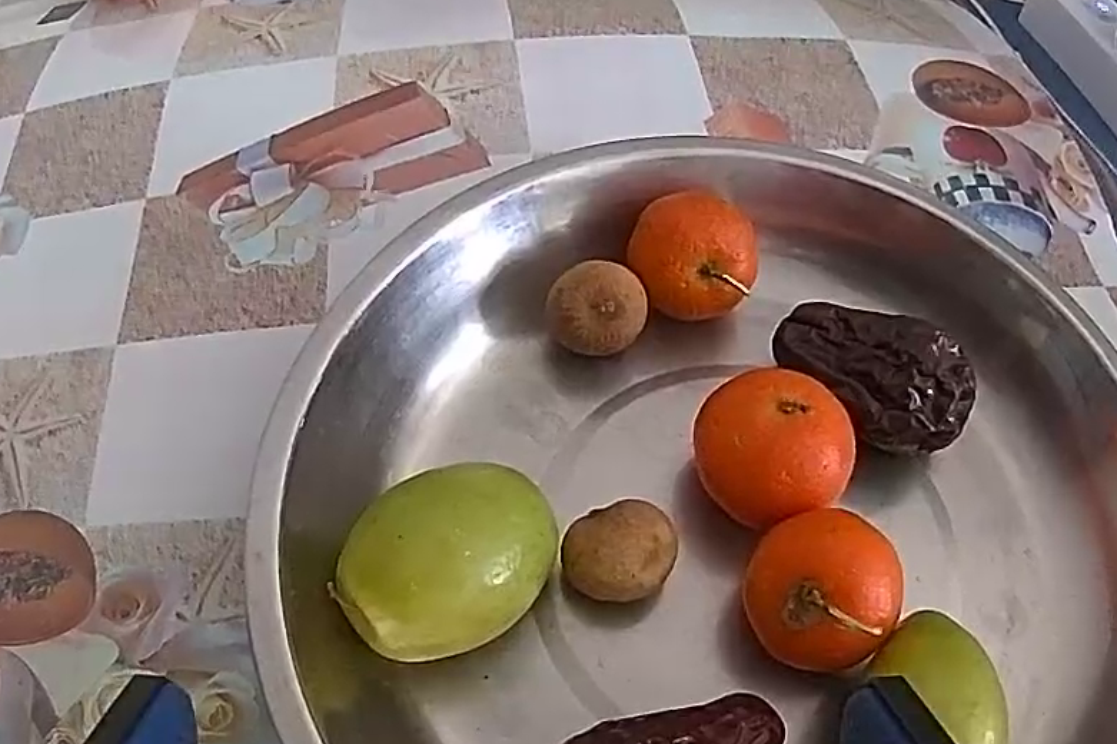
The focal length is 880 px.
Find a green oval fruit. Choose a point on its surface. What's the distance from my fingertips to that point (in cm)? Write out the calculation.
Where the fingertips would meet: pixel (518, 689), depth ≈ 12.9 cm
Green oval fruit: pixel (446, 558), depth ≈ 17.6 cm
Forward = object depth - fingertip depth = 17.6 - 12.9 = 4.7 cm
Right of the fingertips ≈ -1.4 cm
Down from the fingertips ≈ -1.4 cm
Total distance = √(forward² + right² + down²) = √(4.7² + (-1.4)² + (-1.4)²) = 5.1 cm
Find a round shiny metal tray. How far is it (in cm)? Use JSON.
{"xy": [1061, 379], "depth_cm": 21.1}
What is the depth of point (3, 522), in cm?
21.5
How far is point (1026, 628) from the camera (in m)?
0.197
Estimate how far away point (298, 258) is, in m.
0.259
